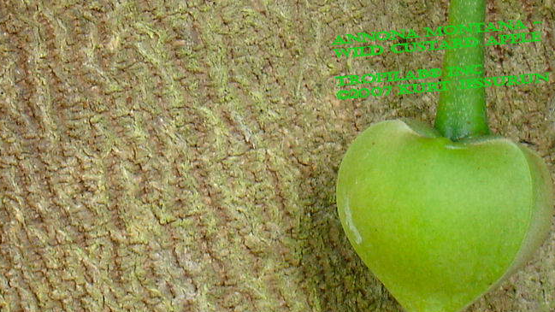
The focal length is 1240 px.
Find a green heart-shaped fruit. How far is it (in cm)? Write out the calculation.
Position in the image: (441, 213)
Opposite edges: (337, 191), (545, 235)
Span in pixels = √((545 − 337)² + (235 − 191)²) = 213 px
True span ≈ 3.0 cm
Depth = focal length × true span ÷ span in pixels = 1240 × 3.0 ÷ 213 = 17.5 cm
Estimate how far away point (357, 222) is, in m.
0.178
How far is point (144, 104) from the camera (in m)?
0.192
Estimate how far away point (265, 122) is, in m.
0.193
